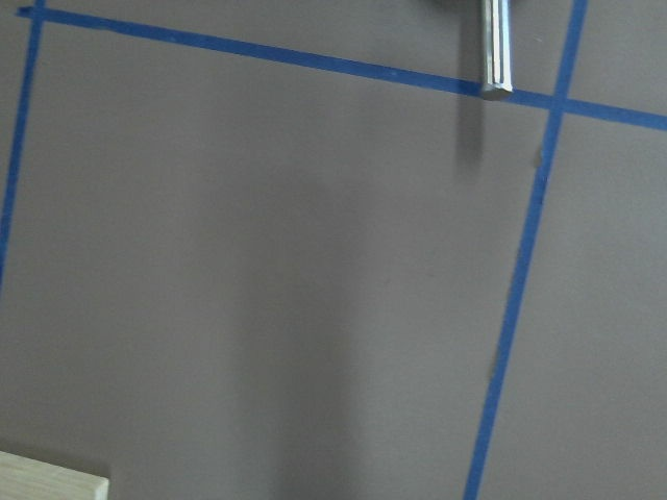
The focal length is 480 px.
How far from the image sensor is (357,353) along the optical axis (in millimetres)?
363

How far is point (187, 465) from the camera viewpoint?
0.380m

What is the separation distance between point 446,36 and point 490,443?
0.298m

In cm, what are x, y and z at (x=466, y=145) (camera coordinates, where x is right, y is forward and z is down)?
(9.5, 34.7, -7.4)

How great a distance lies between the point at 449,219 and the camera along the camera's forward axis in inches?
13.83

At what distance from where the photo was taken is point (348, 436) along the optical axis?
1.202 feet

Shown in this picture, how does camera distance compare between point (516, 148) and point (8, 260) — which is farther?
point (8, 260)

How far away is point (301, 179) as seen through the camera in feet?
1.183

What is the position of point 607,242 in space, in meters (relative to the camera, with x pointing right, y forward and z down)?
(0.193, 0.341, -0.004)

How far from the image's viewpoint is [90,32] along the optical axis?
1.220 feet

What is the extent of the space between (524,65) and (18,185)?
0.398m

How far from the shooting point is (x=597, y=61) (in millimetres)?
336

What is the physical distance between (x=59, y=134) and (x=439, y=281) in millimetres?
315

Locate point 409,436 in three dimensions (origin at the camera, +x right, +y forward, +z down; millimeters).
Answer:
(56, 362, 142)

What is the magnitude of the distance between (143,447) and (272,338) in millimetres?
139

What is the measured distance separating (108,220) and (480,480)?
34.7 centimetres

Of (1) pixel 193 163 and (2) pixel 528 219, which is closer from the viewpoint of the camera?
(2) pixel 528 219

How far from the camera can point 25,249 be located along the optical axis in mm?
386

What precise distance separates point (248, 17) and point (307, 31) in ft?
0.152

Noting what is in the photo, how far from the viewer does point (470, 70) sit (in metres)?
0.345

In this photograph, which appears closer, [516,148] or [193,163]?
[516,148]
